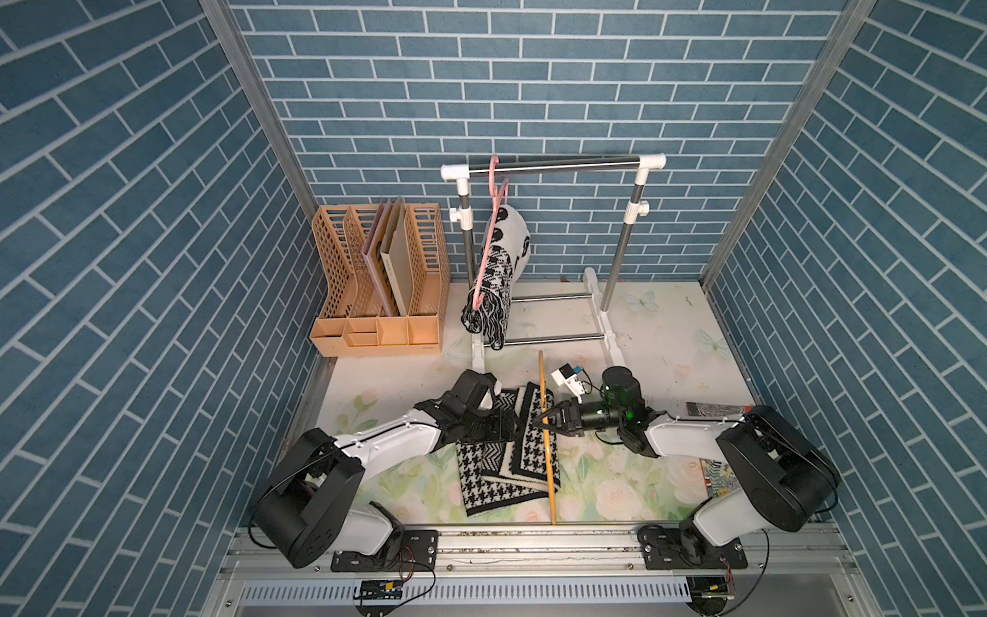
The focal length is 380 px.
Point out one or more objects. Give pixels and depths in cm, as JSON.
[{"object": "beige folder", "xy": [397, 263], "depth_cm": 89.8}, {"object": "aluminium base rail", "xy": [812, 573], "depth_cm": 74.1}]
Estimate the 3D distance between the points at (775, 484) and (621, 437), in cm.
29.3
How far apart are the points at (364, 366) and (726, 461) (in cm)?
87.6
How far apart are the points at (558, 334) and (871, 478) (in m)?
0.71
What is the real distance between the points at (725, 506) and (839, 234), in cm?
60.0
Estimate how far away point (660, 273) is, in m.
1.26
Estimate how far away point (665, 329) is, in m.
1.13
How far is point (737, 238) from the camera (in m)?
1.11
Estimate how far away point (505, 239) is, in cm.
87.2
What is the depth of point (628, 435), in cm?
70.0
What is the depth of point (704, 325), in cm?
113.9
